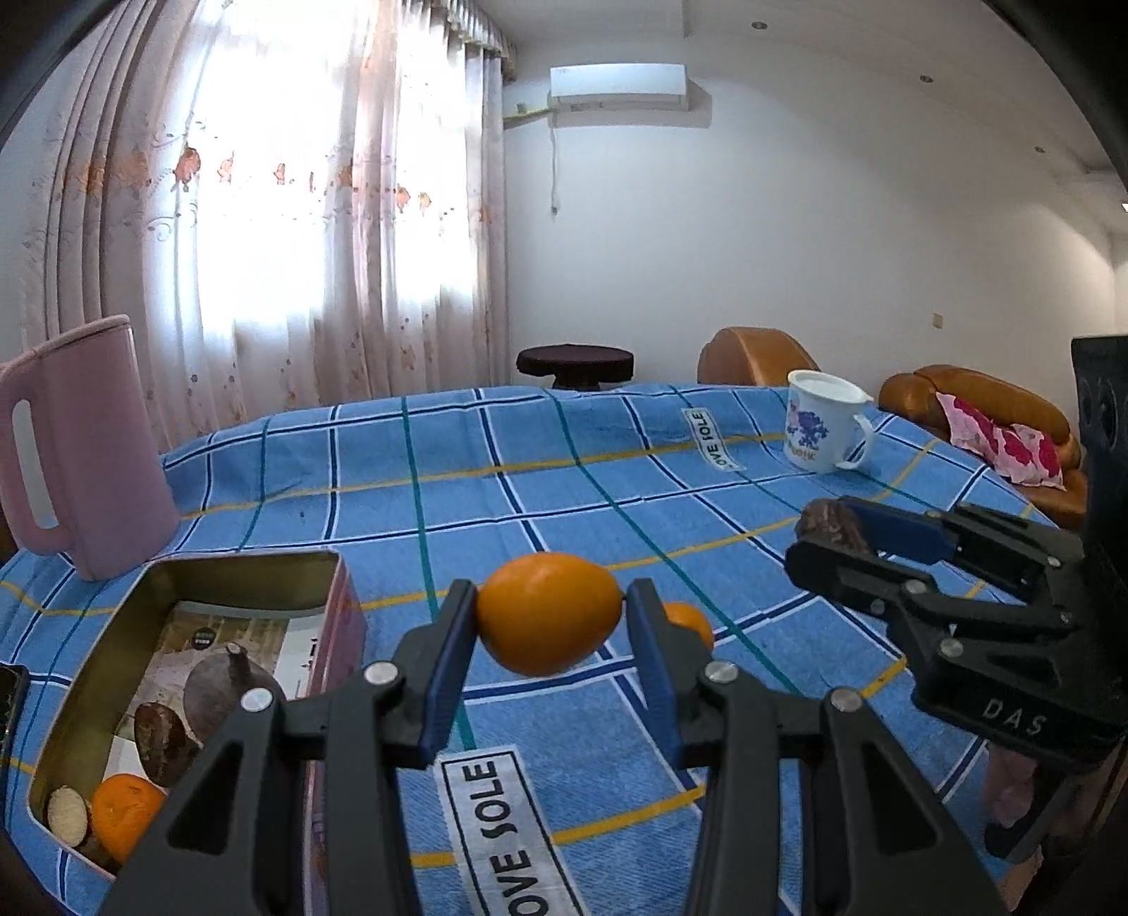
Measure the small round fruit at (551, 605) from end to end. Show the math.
Real size ≈ 3.8 cm
Endpoints: (487, 649), (605, 570)
Apparent size = √((605 - 487)² + (649 - 570)²) = 142 px
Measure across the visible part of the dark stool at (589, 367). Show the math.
Real size ≈ 58.1 cm
Endpoints: (516, 363), (633, 370)
Apparent size = √((633 - 516)² + (370 - 363)²) = 117 px
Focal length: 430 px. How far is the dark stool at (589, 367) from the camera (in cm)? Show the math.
Distance = focal length · real size / apparent size = 430 · 58.1 / 117 = 213.5 cm
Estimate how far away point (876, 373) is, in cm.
209.2
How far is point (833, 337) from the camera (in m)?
2.09
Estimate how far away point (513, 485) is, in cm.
37.7
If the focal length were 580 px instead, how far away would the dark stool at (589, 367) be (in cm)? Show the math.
Distance = focal length · real size / apparent size = 580 · 58.1 / 117 = 288.0 cm
